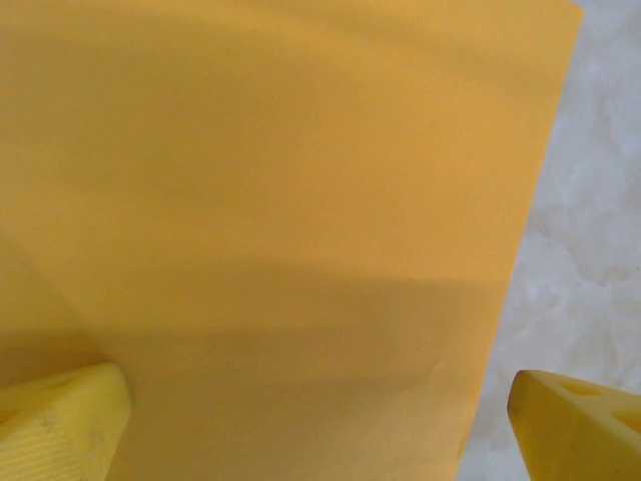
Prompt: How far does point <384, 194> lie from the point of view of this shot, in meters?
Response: 0.11

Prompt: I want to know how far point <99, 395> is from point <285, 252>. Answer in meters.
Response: 0.05

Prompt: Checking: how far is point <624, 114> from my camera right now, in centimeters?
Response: 13

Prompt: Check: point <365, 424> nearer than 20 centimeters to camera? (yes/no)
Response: Yes.

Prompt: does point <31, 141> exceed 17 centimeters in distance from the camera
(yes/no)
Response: No.

